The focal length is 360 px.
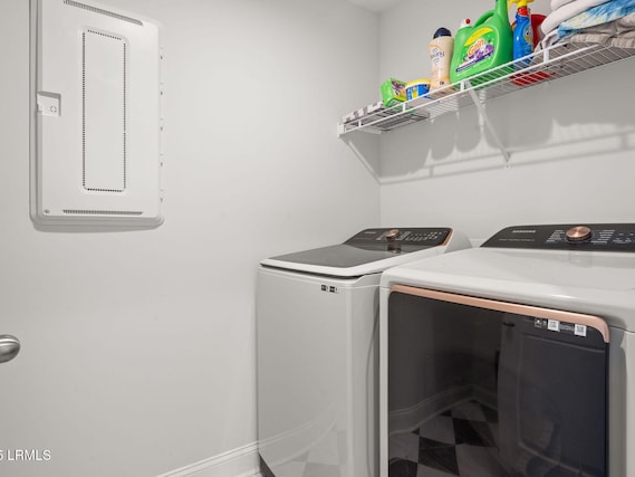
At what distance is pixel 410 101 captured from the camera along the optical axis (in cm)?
174

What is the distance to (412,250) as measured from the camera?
5.07 ft

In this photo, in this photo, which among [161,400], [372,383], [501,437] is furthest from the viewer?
[161,400]

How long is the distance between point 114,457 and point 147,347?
453 millimetres

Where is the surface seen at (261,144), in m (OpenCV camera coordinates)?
(-0.29, -0.50, 1.88)

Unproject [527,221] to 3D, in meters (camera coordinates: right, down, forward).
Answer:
(0.97, -0.08, 1.63)

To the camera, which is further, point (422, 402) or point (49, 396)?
point (49, 396)

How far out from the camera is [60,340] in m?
1.39

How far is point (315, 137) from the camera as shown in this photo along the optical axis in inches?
82.0

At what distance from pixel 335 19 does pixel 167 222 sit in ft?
5.21

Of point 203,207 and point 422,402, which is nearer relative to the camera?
point 422,402

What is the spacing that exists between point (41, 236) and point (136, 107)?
63cm

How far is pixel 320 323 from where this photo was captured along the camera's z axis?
134cm

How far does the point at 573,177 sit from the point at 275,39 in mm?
1596

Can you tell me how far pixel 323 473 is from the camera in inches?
53.9

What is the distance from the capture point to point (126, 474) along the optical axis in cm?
152

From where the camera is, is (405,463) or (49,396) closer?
(405,463)

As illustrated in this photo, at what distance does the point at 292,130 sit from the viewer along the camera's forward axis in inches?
78.5

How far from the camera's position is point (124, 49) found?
4.82ft

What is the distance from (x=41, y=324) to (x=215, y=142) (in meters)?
1.04

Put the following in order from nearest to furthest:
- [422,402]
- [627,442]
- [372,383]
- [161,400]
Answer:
[627,442], [422,402], [372,383], [161,400]

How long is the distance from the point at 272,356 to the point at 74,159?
116 cm

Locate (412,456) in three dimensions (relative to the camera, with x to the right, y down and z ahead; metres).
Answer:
(0.30, 0.69, 1.13)
